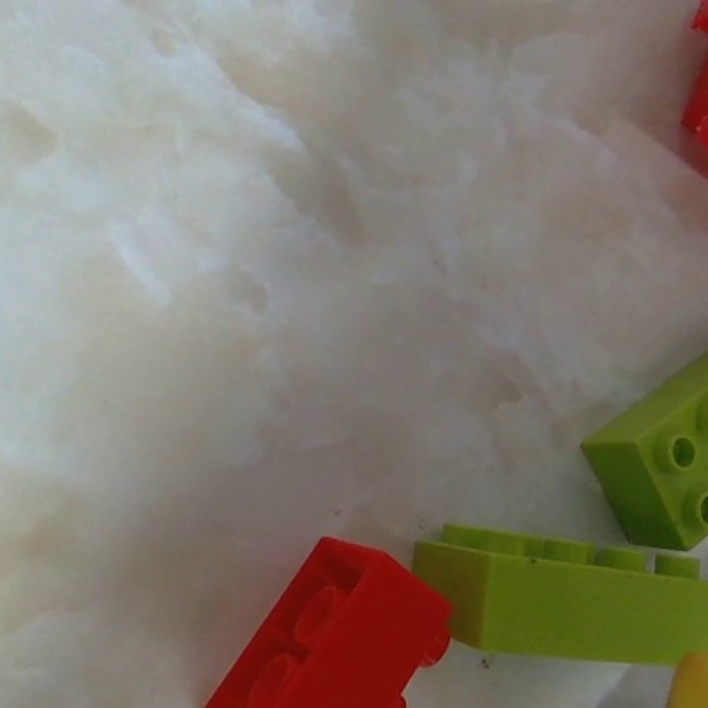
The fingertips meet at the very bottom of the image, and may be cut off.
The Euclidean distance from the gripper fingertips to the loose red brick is 3.2 cm.
